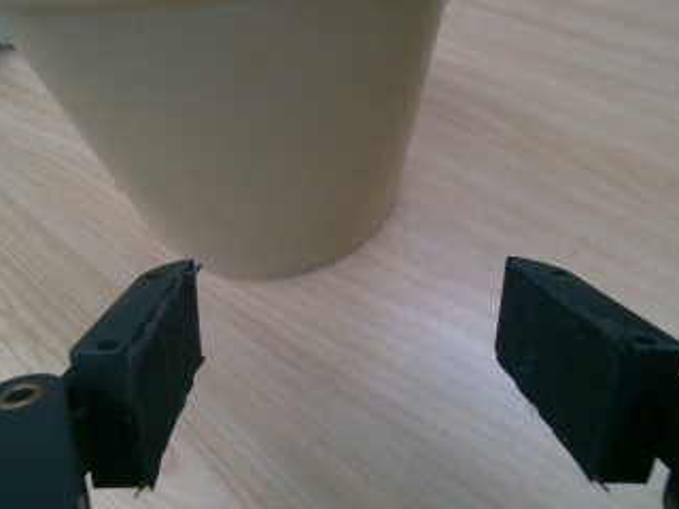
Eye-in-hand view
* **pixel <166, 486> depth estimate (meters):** 0.159
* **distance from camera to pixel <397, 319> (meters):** 0.193
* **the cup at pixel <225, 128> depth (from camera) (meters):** 0.130
